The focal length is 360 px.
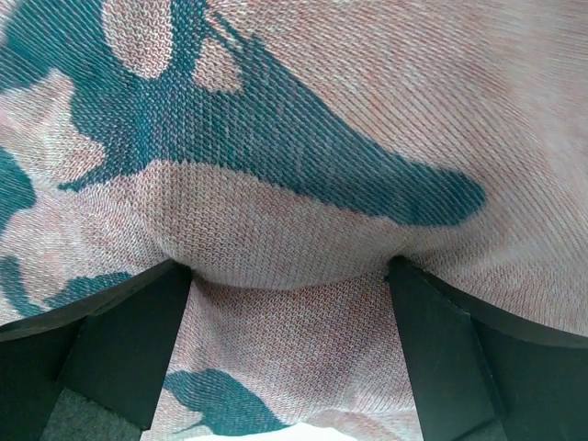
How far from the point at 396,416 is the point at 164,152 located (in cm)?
14.2

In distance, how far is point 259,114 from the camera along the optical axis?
11.6 cm

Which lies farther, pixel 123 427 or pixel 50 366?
pixel 123 427

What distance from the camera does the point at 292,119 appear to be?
0.116 metres

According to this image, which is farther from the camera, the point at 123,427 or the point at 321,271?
the point at 321,271

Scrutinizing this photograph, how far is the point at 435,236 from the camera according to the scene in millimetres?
132

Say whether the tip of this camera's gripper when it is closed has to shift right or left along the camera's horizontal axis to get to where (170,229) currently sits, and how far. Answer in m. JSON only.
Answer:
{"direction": "left", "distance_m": 0.041}

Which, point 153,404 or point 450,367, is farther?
point 153,404

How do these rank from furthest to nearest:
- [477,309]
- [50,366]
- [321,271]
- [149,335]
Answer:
[321,271], [149,335], [477,309], [50,366]

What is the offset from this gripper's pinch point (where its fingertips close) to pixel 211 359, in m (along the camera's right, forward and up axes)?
(-0.032, 0.002, -0.041)

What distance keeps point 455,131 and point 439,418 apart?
0.281 ft

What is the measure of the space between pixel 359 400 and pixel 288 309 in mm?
51

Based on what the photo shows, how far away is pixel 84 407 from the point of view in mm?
79

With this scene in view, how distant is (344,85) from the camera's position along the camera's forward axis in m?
0.113

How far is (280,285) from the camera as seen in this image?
0.140 meters

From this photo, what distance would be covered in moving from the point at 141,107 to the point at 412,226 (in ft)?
0.331

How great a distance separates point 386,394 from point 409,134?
0.103 meters

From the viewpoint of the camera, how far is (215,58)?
111 millimetres

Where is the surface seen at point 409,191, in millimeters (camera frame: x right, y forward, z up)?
(36, 122, 9)

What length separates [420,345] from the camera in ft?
0.363

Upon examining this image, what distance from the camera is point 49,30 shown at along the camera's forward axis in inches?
4.54

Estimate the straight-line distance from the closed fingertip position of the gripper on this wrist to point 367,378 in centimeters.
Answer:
5.8

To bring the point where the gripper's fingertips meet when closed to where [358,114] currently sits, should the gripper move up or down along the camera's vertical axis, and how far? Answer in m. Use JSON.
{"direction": "up", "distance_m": 0.052}

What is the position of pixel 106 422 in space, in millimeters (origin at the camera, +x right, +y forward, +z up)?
(-48, 88, -50)

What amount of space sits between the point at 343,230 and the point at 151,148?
0.071 meters

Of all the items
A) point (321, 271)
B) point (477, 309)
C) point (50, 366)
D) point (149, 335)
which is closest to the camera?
point (50, 366)

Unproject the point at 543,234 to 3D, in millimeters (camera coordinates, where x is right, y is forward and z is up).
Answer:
(90, 133, -6)
